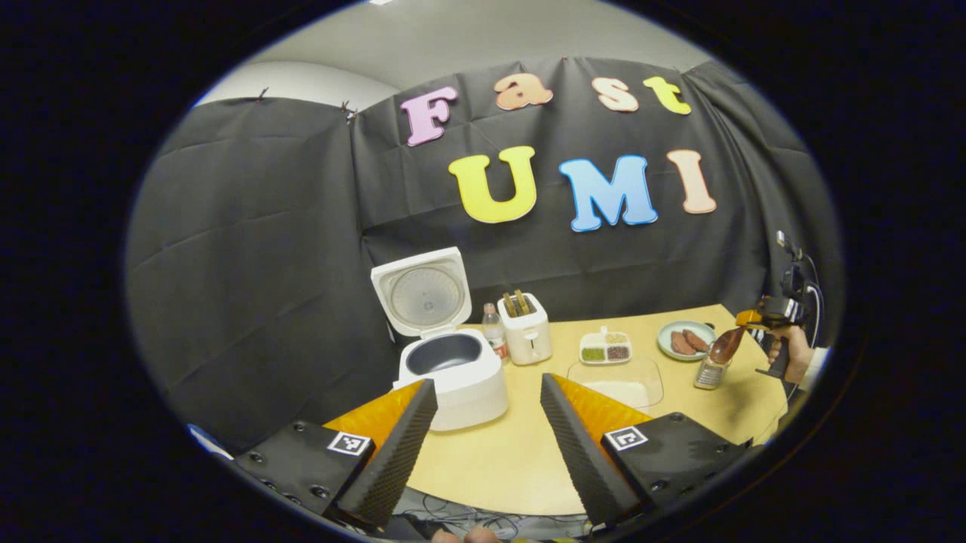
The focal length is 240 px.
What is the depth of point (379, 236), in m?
1.10
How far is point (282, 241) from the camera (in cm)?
68.2
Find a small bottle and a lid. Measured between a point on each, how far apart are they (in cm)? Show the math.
Small bottle: at (491, 317), depth: about 70.8 cm
Lid: at (420, 285), depth: about 65.2 cm
Gap across the image: about 22.8 cm
Depth gap = 70.8 - 65.2 = 5.6 cm
Straight-line distance = sqrt(gap across the image^2 + depth gap^2) = sqrt(22.8^2 + 5.6^2) = 23.5 cm
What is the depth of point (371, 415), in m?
0.09
